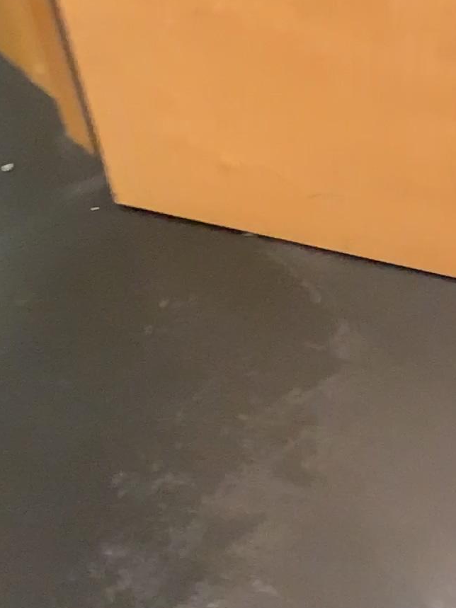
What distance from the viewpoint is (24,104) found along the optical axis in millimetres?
2061

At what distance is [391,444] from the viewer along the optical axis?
5.01 feet

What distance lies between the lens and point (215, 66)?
1.53m

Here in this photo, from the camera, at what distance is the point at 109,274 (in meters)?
1.77

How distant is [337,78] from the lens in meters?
1.46

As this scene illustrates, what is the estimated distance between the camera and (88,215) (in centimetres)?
187

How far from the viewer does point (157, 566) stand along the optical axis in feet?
4.79

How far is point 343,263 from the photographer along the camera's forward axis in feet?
5.67

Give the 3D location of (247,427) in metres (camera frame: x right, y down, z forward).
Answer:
(0.03, 0.17, 1.57)

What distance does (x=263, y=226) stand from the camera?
5.76 ft

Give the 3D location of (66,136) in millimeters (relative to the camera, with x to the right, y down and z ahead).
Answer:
(-281, -292, 1948)
